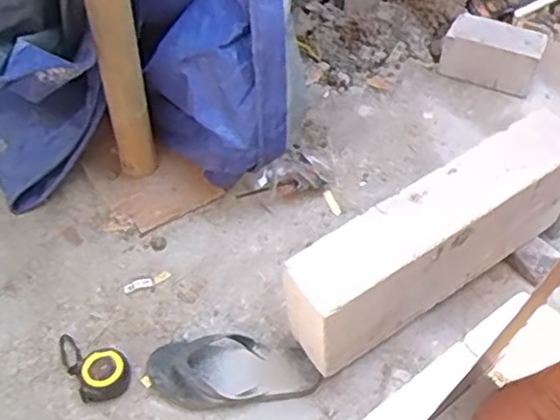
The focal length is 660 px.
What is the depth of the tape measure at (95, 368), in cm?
99.2
